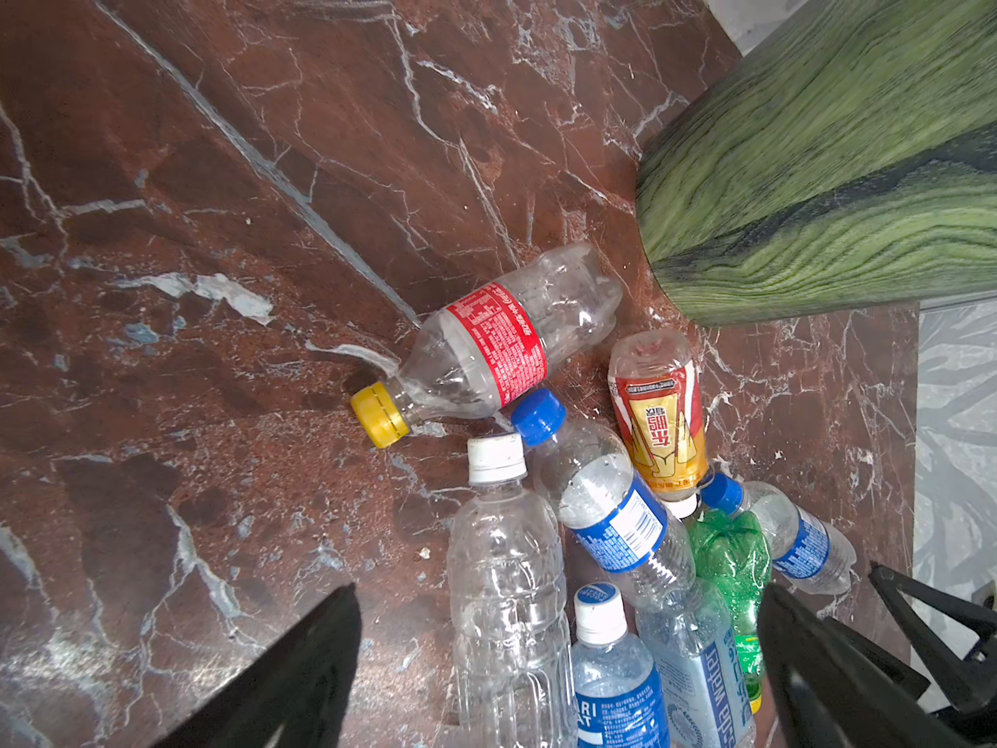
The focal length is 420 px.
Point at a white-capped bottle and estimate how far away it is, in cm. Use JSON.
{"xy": [512, 661], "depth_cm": 20.3}
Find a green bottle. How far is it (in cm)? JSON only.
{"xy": [732, 559], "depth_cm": 31.0}
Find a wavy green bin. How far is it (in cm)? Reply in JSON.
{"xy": [894, 162], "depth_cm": 21.7}
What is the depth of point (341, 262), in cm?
22.8
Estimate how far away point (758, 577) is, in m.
0.316
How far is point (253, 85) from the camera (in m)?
0.212
